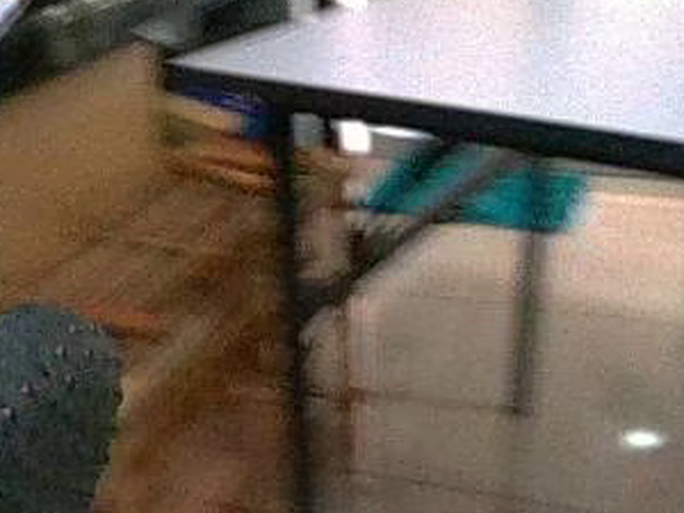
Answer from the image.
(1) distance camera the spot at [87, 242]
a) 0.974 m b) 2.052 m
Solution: a
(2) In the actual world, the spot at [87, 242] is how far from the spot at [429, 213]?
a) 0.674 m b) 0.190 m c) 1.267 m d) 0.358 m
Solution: d
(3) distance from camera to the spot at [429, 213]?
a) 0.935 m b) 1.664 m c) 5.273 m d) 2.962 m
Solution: a
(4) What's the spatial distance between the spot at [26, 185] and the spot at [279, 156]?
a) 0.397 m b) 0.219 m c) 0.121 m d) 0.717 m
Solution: a
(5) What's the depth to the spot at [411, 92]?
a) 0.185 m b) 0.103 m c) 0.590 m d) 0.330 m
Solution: c
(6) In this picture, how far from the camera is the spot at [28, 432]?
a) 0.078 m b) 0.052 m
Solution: a
